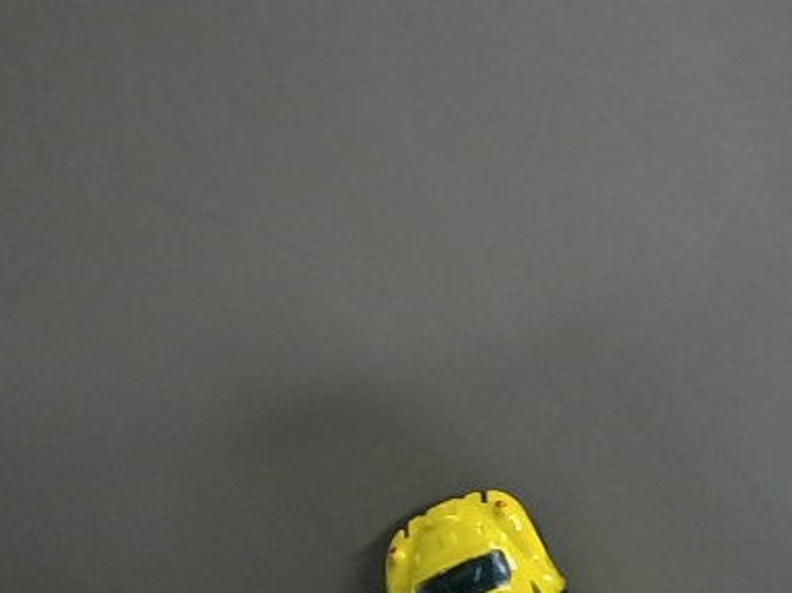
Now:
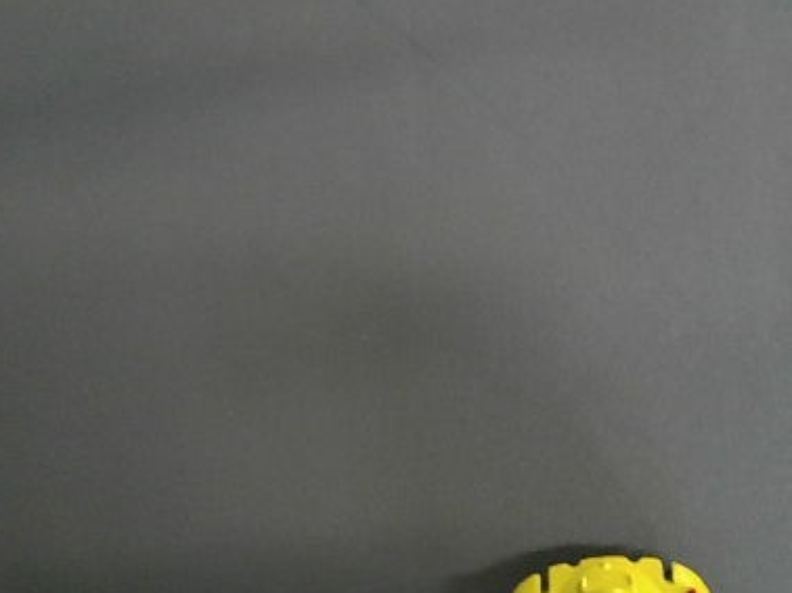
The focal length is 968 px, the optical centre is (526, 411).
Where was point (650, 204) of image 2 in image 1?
[396, 266]
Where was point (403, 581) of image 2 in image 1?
[321, 571]
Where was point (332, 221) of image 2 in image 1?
[196, 350]
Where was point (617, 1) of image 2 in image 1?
[329, 148]
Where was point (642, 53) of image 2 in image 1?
[357, 174]
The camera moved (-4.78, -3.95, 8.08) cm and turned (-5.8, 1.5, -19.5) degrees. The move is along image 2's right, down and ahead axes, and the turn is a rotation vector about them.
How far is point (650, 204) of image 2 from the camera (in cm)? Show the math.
In image 1: (396, 266)
Lens distortion: small
With the camera's turn undone = (396, 266) rotated by (5.8, -1.5, 19.5) degrees = (442, 124)
Shift in x = 442 - 650 = -208 px
Pixels from centre = 442 - 526 = -84 px
Depth = (focal length × move right - pixels from centre × move ahead) / shift = (968 × (-4.78) - (-84) × 8.08) / (-208) = (-4627.04 - (-678.72)) / (-208) = -3948.32 / (-208) = 19.0 cm
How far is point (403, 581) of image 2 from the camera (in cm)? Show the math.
In image 1: (321, 571)
Lens distortion: small
With the camera's turn undone = (321, 571) rotated by (5.8, -1.5, 19.5) degrees = (271, 393)
Shift in y = 393 - 581 = -188 px
Pixels from centre = 393 - 411 = -18 px
Depth = (focal length × move down - pixels from centre × move ahead) / shift = (968 × (-3.95) - (-18) × 8.08) / (-188) = (-3823.6 - (-145.44)) / (-188) = -3678.16 / (-188) = 19.6 cm
